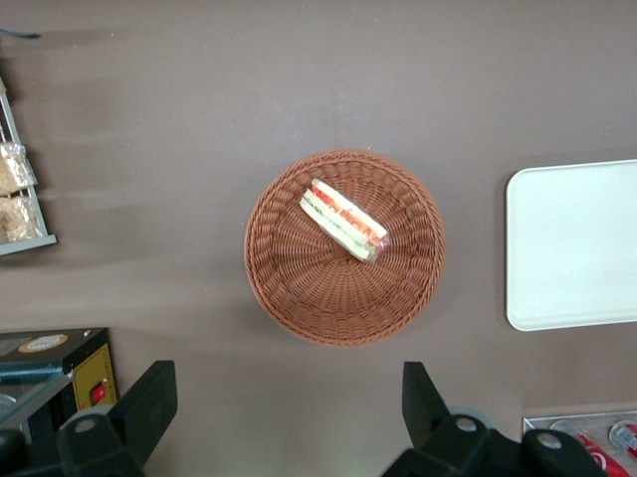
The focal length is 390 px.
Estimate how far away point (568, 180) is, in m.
0.600
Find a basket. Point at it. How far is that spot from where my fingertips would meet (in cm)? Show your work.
Where the fingertips would meet: at (292, 367), depth ≈ 16.3 cm
Basket: at (309, 288), depth ≈ 61.2 cm
Forward = object depth − fingertip depth = 61.2 − 16.3 = 44.9 cm
Right of the fingertips ≈ -0.7 cm
Down from the fingertips ≈ 1.9 cm
Total distance = √(forward² + right² + down²) = √(44.9² + (-0.7)² + 1.9²) = 44.9 cm
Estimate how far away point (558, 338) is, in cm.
64.5
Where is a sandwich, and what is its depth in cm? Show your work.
Location: (343, 220)
Edges: (330, 236), (355, 205)
Span in the image = √((355 − 330)² + (236 − 205)²) = 40 px
Real span ≈ 5.3 cm
Distance from the camera = focal length × real span / span in the image = 390 × 5.3 / 40 = 51.7 cm
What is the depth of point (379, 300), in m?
0.613
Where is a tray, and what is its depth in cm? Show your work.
Location: (573, 244)
Edges: (570, 165), (570, 327)
Span in the image = 327 − 165 = 162 px
Real span ≈ 26.7 cm
Distance from the camera = focal length × real span / span in the image = 390 × 26.7 / 162 = 64.3 cm
